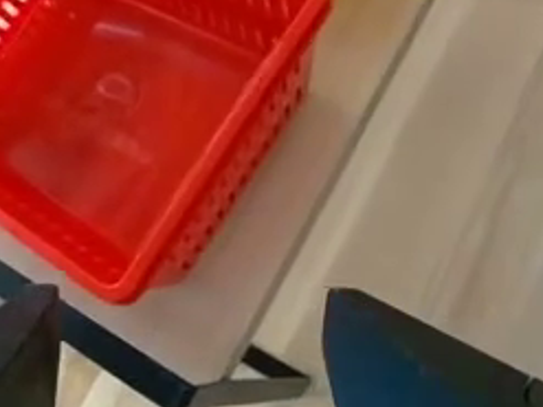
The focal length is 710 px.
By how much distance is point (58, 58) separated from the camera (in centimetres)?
29.2

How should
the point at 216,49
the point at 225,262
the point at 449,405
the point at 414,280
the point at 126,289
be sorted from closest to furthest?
the point at 449,405 → the point at 126,289 → the point at 225,262 → the point at 216,49 → the point at 414,280

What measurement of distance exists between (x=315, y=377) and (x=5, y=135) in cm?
20.4

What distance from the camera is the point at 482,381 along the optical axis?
7.9 cm

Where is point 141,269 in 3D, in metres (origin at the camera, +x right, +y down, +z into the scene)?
(-0.036, 0.018, 0.194)

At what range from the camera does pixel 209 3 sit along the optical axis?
262mm

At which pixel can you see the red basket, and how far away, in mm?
[95, 60], 289 mm

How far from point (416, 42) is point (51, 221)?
0.868 feet

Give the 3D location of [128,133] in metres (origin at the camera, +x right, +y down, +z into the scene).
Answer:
(-0.057, -0.028, 0.277)

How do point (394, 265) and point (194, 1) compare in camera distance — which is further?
point (394, 265)

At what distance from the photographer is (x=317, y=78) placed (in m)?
0.269

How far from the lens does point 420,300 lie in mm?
385

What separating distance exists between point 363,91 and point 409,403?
19.0 centimetres

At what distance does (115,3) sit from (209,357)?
6.03 inches

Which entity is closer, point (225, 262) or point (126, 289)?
point (126, 289)

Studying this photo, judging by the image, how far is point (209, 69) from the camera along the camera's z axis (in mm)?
277

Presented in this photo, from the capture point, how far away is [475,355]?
87 mm

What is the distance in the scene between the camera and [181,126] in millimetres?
273
